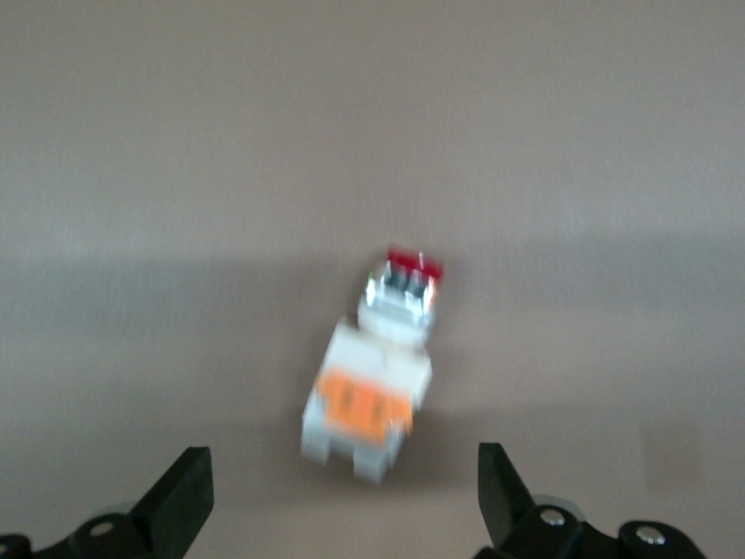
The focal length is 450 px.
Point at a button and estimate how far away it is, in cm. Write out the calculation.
Position in the image: (373, 372)
Edge pixels: (329, 341), (430, 381)
Apparent span = √((430 − 329)² + (381 − 341)²) = 109 px
Actual span ≈ 4.0 cm
Distance = focal length × actual span / apparent span = 450 × 4.0 / 109 = 16.5 cm
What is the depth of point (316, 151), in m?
0.181
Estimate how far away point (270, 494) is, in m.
0.186
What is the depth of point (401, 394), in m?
0.167
